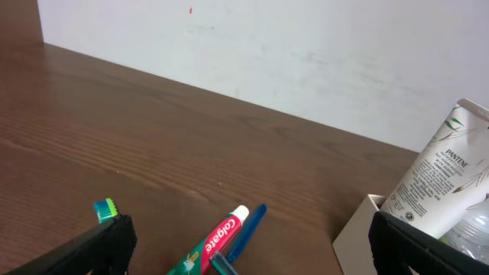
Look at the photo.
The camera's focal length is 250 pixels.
[request] Once the picture is given a quarter turn to the left, is the toothpaste located at <199, 257> positioned lower or higher than the white Pantene tube located at <442, 187>?
A: lower
B: higher
[reply] A
[request] If the photo were cut along a vertical line running between the toothpaste located at <199, 257> and the white Pantene tube located at <442, 187>, which piece would hold the toothpaste located at <199, 257>, the left or right one?
A: left
B: right
[reply] A
